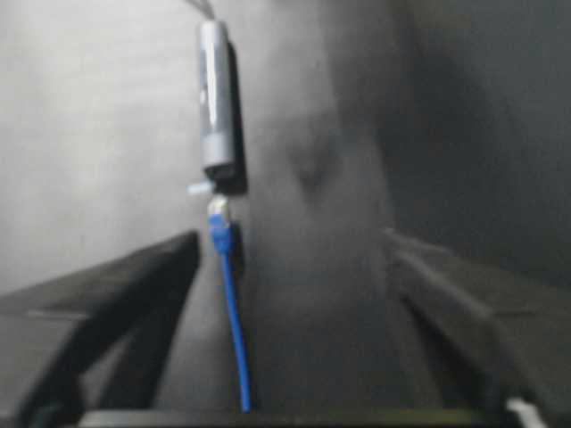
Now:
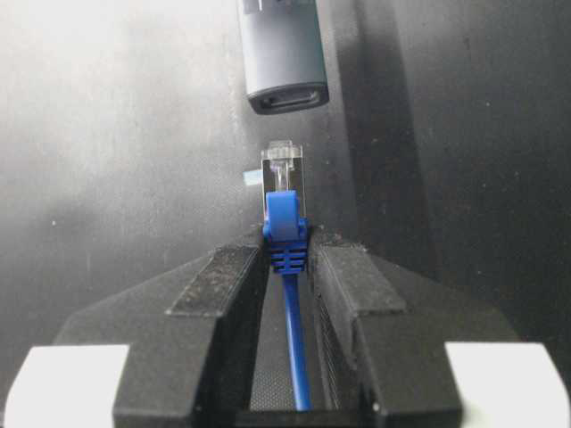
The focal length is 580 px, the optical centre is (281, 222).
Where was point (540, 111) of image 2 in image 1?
[367, 142]
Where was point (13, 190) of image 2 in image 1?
[46, 187]
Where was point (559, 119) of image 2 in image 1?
[378, 146]
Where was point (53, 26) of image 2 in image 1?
[80, 97]
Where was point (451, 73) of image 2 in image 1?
[318, 123]
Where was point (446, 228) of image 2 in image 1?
[313, 202]
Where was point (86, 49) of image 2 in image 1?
[100, 110]
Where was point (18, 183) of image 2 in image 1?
[49, 183]
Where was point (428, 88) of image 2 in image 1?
[305, 130]
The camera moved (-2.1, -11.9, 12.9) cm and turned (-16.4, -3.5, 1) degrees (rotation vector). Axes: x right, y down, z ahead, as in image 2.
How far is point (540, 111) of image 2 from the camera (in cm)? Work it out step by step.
In image 1: (367, 142)
Lens distortion: small
With the camera's turn undone = (367, 142) rotated by (16.4, 3.5, -1) degrees = (410, -43)
Shift in y = -43 - 111 = -154 px
Pixels from centre = -43 - 222 = -265 px
Depth = (focal length * move down - pixels from centre * move ahead) / shift = (580 * (-11.9) - (-265) * 12.9) / (-154) = (-6902 - (-3418.5)) / (-154) = -3483.5 / (-154) = 22.6 cm
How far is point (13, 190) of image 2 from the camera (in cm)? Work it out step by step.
In image 1: (46, 187)
Lens distortion: small
With the camera's turn undone = (46, 187) rotated by (16.4, 3.5, -1) degrees = (72, 20)
Shift in y = 20 - 190 = -170 px
Pixels from centre = 20 - 222 = -202 px
Depth = (focal length * move down - pixels from centre * move ahead) / shift = (580 * (-11.9) - (-202) * 12.9) / (-170) = (-6902 - (-2605.8)) / (-170) = -4296.2 / (-170) = 25.3 cm
